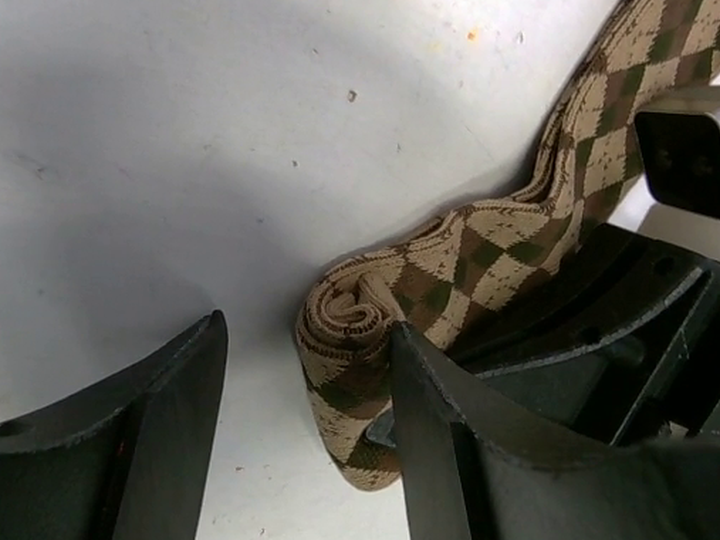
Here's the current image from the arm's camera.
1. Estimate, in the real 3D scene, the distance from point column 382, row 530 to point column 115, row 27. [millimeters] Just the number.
254
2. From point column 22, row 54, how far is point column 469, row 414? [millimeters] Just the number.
98
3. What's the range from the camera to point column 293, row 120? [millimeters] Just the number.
136
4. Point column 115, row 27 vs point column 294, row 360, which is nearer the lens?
point column 115, row 27
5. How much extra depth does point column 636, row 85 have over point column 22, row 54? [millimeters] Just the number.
114
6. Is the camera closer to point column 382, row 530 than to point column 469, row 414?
No
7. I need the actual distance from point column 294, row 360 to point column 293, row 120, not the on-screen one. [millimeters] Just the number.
78
